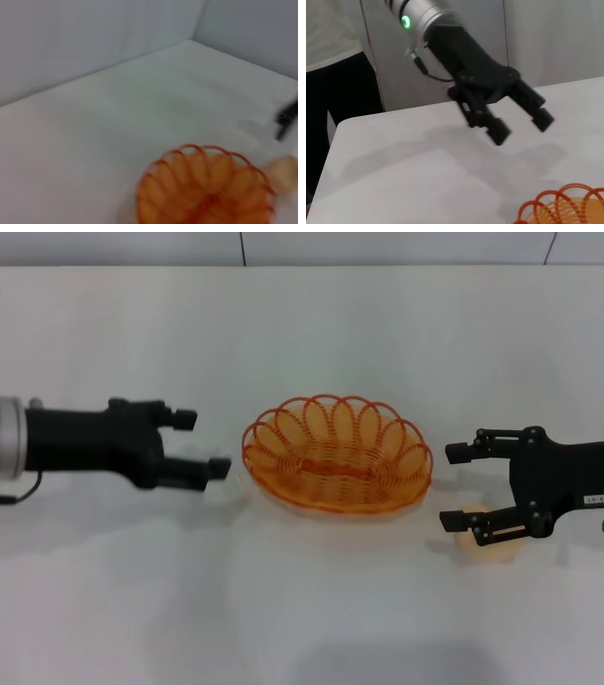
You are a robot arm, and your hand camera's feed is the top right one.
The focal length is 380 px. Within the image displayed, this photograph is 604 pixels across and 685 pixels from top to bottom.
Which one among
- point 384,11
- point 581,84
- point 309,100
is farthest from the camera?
point 384,11

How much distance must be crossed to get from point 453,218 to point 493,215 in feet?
0.146

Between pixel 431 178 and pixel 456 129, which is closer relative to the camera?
pixel 431 178

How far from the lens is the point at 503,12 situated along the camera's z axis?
6.491 ft

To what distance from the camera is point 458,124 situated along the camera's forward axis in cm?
67.1

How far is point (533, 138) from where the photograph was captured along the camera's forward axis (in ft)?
1.959

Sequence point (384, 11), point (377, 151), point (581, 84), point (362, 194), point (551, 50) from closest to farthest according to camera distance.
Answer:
point (362, 194)
point (377, 151)
point (581, 84)
point (551, 50)
point (384, 11)

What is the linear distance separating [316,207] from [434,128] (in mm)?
243

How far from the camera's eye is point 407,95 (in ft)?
6.895

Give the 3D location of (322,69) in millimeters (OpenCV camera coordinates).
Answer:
(-414, -131, 1227)

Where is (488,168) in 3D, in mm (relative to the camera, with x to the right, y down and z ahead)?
(47, 77, 527)

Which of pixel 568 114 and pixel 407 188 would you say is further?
pixel 568 114

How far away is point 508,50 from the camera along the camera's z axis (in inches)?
79.56

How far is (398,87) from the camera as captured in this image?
2.079 metres

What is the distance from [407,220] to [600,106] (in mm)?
419

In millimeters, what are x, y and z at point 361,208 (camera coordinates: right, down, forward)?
(-112, 116, 471)

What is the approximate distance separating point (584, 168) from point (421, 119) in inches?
12.32

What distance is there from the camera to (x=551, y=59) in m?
1.505

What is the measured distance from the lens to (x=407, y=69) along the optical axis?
204.1 cm

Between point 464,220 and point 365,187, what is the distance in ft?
0.505

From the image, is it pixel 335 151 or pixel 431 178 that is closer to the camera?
pixel 431 178

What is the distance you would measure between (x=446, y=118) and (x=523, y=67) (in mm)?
1216

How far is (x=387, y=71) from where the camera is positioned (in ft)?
6.679
